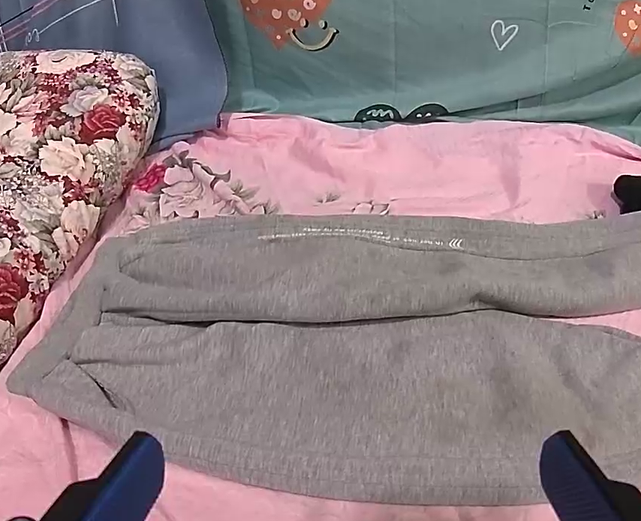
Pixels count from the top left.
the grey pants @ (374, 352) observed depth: 14.3 inches
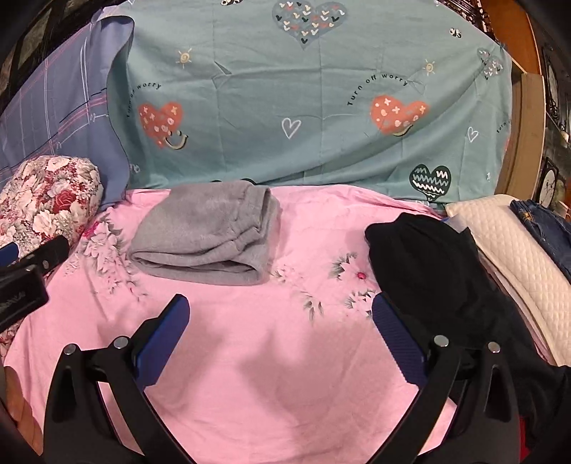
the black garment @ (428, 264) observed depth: 11.5 inches
